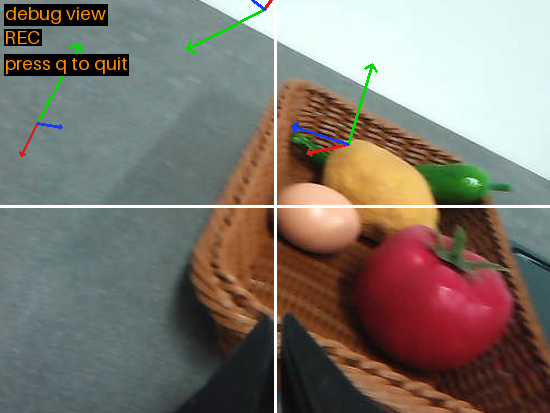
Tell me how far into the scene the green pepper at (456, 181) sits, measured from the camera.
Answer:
Approx. 39.6 centimetres
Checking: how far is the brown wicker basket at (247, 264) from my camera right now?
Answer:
Approx. 29.0 centimetres
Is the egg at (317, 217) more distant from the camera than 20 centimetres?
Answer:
Yes
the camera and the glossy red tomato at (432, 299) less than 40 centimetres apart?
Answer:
Yes
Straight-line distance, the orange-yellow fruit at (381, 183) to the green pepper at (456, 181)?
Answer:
Approx. 8.8 centimetres
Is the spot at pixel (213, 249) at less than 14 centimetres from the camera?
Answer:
No
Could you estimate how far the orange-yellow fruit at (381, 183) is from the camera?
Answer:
Approx. 34.4 centimetres
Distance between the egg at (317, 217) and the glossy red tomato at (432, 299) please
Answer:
Approx. 8.9 centimetres
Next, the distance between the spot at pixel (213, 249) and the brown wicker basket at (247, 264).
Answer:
Approx. 7.5 centimetres
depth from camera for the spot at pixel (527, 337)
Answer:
Approx. 28.1 centimetres
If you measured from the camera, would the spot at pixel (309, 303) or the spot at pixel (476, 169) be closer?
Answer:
The spot at pixel (309, 303)
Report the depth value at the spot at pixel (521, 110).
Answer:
Approx. 70.8 centimetres
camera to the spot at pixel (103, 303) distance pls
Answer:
Approx. 24.8 centimetres
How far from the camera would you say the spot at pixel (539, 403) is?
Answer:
Approx. 24.9 centimetres
